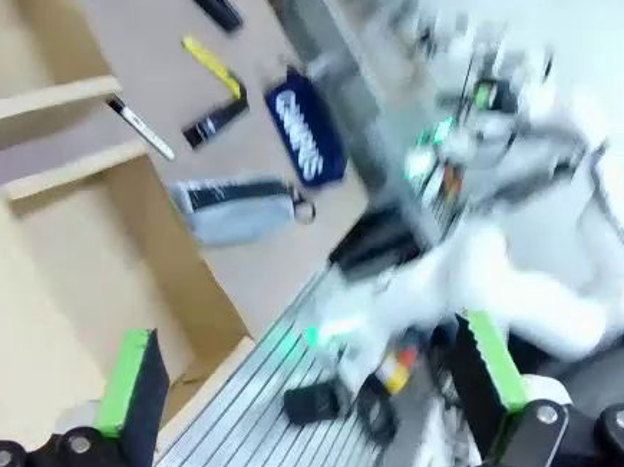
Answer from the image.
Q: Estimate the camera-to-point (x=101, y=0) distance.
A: Approximately 25.0in.
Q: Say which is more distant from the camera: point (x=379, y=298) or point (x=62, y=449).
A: Point (x=379, y=298).
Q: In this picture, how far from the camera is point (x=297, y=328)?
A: Approximately 40.5in.
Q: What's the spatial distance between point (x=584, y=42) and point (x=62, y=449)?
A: Approximately 131.7in.
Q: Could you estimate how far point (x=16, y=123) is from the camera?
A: Approximately 15.5in.
